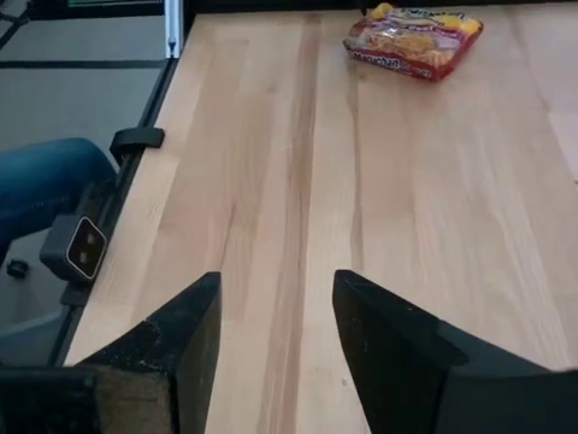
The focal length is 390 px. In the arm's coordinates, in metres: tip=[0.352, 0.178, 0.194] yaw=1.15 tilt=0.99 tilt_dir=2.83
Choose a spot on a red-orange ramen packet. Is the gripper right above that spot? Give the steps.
Red-orange ramen packet: pixel (414, 41)
Where the gripper would land: (301, 411)
Gap right in the picture ~ 0.161 m
Gap up in the picture ~ 0.367 m
Picture right, in the arm's axes = (cos(yaw), sin(yaw)) = (cos(1.15), sin(1.15)) = (0.408, 0.913)
Picture up, in the arm's axes = (-sin(yaw), cos(yaw)) = (-0.913, 0.408)
Move = gap right * picture right + gap up * picture up = 0.161 * (0.408, 0.913) + 0.367 * (-0.913, 0.408) = (-0.269, 0.297) m
Target = tip + move = (0.352, 0.178) + (-0.269, 0.297) = (0.083, 0.475) m
Length of the move = sqrt((-0.269)**2 + 0.297**2) = 0.401 m
Lined up (within 0.02 m)? 0.401 >= 0.02, so no
